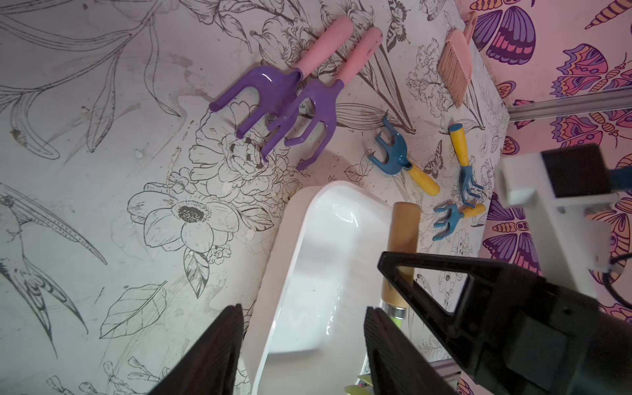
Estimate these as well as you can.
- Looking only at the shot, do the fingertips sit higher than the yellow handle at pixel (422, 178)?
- No.
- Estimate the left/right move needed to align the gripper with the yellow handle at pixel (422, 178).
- To line the gripper up with the yellow handle at pixel (422, 178), it needs to move 21.7 cm to the right.
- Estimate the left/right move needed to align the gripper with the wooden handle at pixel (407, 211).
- To line the gripper up with the wooden handle at pixel (407, 211), it needs to move 8.4 cm to the right.
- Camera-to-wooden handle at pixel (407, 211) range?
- The range from the camera to the wooden handle at pixel (407, 211) is 18.3 cm.
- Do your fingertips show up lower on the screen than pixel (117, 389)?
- No.
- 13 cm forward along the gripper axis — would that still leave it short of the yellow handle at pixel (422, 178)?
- yes
